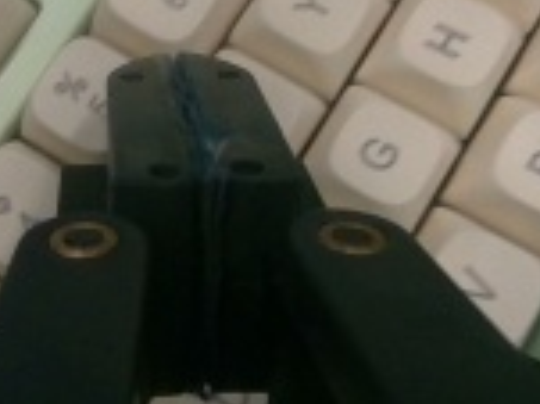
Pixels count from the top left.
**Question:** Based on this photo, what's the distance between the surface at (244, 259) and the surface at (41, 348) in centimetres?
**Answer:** 2.8

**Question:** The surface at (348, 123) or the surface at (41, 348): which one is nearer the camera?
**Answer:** surface at (41, 348)

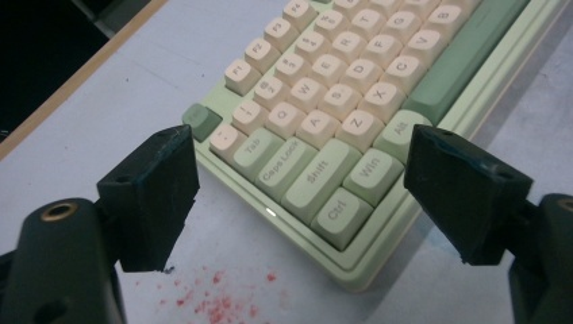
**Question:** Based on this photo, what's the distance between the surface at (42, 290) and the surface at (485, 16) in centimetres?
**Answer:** 19.1

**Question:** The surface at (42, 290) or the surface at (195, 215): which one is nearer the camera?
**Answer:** surface at (42, 290)

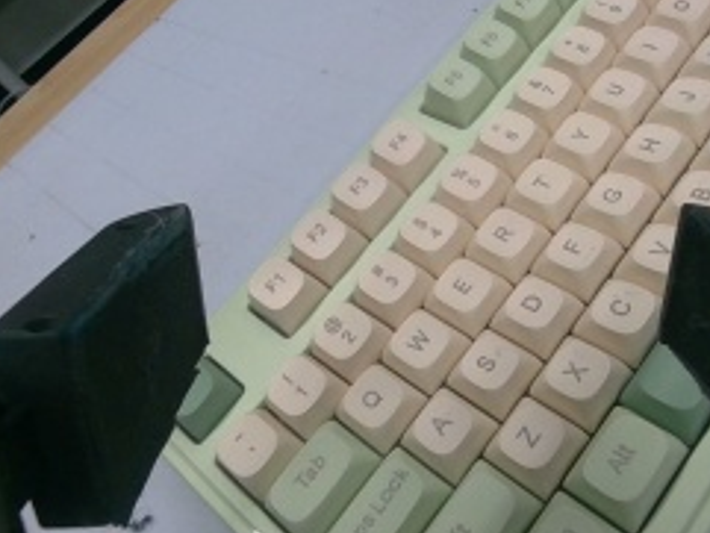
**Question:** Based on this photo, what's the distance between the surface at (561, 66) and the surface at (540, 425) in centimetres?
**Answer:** 11.3

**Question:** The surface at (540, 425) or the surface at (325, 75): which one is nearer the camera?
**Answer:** surface at (540, 425)

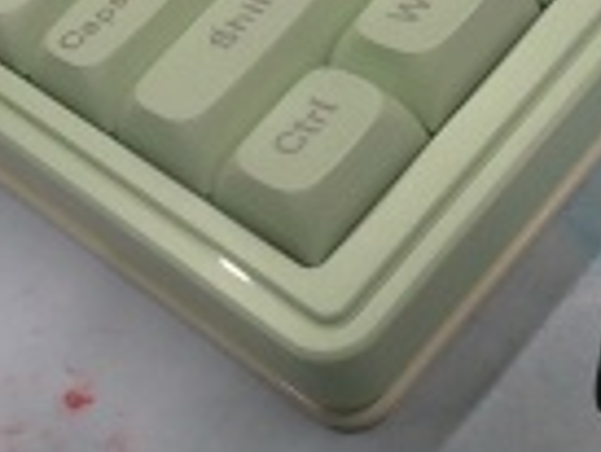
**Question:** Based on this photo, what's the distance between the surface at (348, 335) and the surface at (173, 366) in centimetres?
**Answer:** 3.6

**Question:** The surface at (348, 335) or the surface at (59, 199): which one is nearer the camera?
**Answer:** surface at (348, 335)

